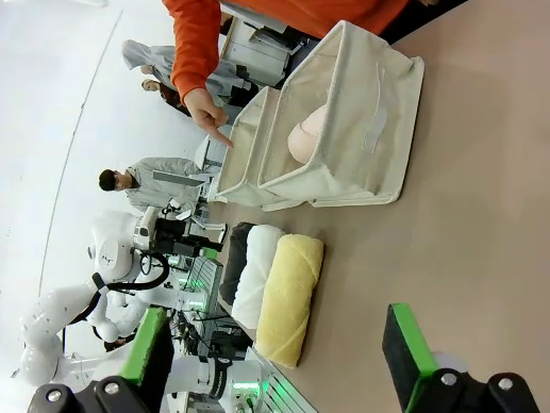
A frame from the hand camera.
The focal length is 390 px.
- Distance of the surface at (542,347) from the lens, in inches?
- I'd estimate 9.5 in.
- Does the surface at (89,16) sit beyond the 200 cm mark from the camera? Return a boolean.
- True
